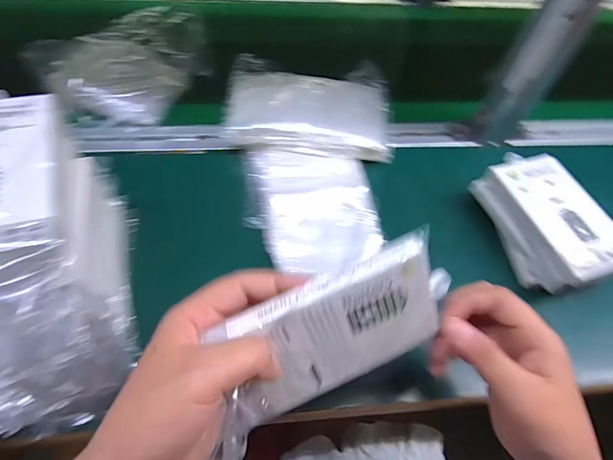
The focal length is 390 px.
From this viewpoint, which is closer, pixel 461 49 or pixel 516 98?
pixel 516 98

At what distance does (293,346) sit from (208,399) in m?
0.06

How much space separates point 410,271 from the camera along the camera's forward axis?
8.67 inches

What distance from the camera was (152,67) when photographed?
52.4 cm

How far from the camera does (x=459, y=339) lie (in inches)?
9.78

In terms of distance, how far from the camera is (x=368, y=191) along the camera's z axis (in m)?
0.42

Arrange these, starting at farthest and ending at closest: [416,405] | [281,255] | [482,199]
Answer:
[482,199]
[281,255]
[416,405]

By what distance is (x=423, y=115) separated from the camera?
1.685 ft

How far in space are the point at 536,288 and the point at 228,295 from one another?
31.7cm

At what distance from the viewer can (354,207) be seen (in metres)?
0.41

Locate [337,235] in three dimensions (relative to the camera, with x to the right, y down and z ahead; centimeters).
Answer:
(3.2, 0.6, 39.7)

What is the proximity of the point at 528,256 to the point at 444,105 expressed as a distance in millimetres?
225

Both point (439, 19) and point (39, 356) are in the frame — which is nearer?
point (39, 356)

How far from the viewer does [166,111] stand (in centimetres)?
48.4

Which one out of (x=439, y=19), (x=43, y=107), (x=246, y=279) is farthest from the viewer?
(x=439, y=19)

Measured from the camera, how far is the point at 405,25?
2.286 ft

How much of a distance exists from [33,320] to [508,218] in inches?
16.21

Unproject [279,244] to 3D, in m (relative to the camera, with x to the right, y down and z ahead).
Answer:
(-0.026, 0.015, 0.382)

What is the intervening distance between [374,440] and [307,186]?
0.939 feet

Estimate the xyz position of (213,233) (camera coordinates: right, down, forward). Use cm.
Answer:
(-9.5, 0.4, 39.5)

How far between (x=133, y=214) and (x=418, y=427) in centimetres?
39.2

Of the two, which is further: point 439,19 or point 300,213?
point 439,19

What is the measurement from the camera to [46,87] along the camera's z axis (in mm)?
450
